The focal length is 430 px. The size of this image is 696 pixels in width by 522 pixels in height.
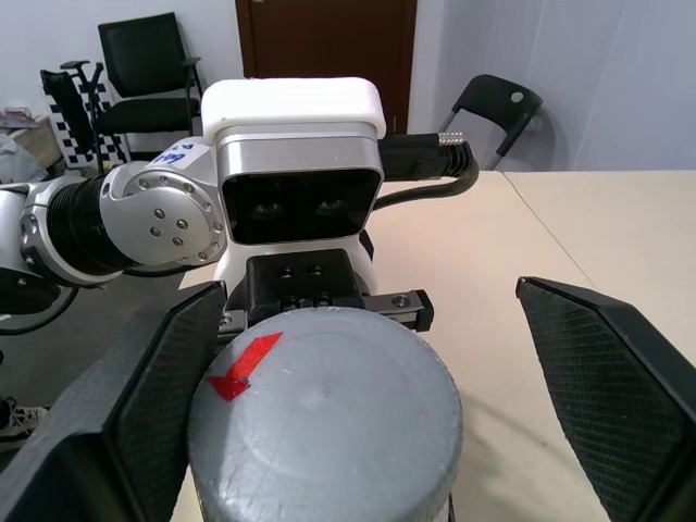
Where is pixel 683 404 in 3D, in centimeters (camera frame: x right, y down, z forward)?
(4.6, 2.0, 5.6)

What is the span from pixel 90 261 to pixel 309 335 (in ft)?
0.690

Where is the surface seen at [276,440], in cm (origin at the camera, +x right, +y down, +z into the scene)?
(-1.0, 3.0, 7.0)

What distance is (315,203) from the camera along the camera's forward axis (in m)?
0.123

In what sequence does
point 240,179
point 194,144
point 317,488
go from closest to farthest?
point 317,488, point 240,179, point 194,144

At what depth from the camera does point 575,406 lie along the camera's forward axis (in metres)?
0.077

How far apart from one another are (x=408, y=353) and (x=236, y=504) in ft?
0.127

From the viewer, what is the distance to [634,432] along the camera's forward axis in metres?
0.064

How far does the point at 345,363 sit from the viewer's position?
8.0cm

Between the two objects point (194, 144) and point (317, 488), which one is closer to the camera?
point (317, 488)

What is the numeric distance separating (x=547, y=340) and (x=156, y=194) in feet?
0.620

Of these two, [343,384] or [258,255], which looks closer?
[343,384]

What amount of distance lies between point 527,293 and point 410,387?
3.9 cm

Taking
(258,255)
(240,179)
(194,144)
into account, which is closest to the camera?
(240,179)

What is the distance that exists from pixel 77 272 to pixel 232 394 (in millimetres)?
218

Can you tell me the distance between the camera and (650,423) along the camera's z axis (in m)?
0.061

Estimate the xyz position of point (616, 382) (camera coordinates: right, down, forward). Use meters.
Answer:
(0.044, 0.020, 0.067)

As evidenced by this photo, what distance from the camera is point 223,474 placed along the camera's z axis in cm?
6.7

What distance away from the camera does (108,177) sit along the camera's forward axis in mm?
225

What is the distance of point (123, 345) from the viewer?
0.066 meters

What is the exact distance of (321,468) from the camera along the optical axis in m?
0.066

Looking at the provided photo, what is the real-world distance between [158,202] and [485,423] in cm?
25.3

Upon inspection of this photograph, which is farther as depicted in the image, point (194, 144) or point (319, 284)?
point (194, 144)
